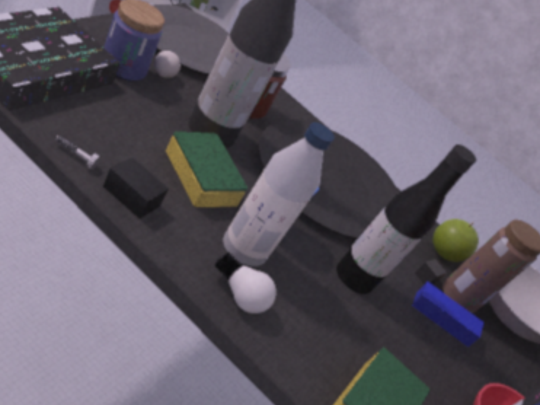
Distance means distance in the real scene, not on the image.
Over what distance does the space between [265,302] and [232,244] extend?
10.4 cm

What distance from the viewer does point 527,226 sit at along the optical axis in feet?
2.828

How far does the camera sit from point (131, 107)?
892mm

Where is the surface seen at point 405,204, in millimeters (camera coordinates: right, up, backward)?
(161, -4, -754)

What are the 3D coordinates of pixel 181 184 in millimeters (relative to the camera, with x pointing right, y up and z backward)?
(-118, 24, -823)

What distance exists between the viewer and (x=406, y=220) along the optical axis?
0.754 metres

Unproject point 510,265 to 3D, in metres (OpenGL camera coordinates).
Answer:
(0.321, -0.086, -0.844)

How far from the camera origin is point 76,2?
2.519 m

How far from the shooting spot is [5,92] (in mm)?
759

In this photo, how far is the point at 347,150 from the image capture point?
1.066m

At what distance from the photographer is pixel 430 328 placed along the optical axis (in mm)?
852

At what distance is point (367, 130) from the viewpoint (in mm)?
2908

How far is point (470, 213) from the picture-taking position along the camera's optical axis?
9.219 ft
